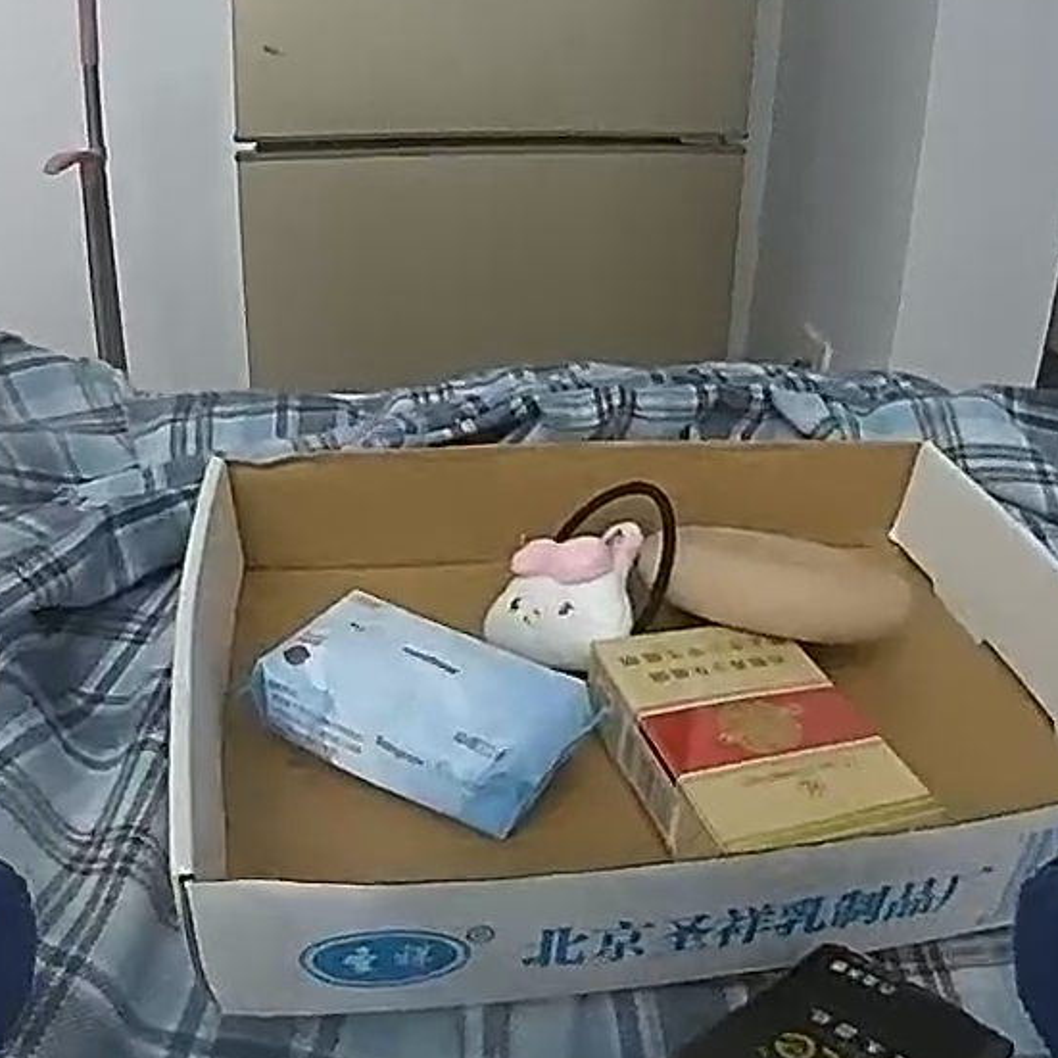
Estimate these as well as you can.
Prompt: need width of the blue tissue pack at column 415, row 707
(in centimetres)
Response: Close to 4.3 centimetres.

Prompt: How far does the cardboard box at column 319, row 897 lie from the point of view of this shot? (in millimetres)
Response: Somewhere near 199 millimetres.

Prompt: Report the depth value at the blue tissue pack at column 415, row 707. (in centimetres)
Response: It's 27.5 centimetres away.

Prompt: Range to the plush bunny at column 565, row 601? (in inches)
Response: I'd say 12.6 inches.

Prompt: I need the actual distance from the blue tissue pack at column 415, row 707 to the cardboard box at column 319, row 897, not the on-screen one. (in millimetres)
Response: That's roughly 80 millimetres.

